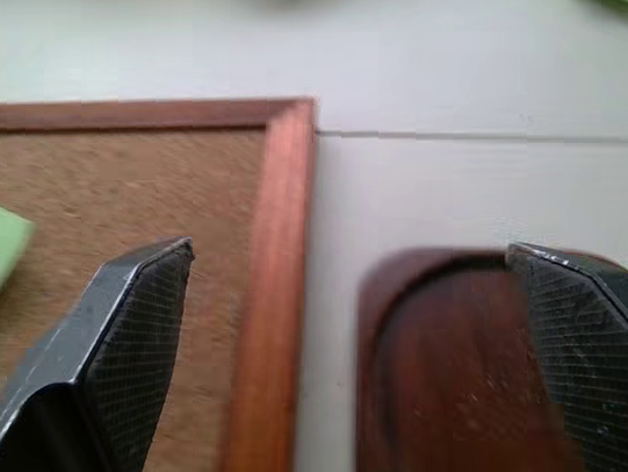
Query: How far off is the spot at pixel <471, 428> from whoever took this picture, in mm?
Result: 129 millimeters.
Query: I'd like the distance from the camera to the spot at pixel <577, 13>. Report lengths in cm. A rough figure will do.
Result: 27 centimeters.
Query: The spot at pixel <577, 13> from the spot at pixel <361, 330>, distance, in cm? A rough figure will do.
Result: 25 centimeters.
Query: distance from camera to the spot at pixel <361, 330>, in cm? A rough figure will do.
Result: 15 centimeters.
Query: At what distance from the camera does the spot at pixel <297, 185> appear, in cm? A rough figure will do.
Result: 17 centimeters.
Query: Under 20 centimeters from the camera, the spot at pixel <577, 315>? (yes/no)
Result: Yes.
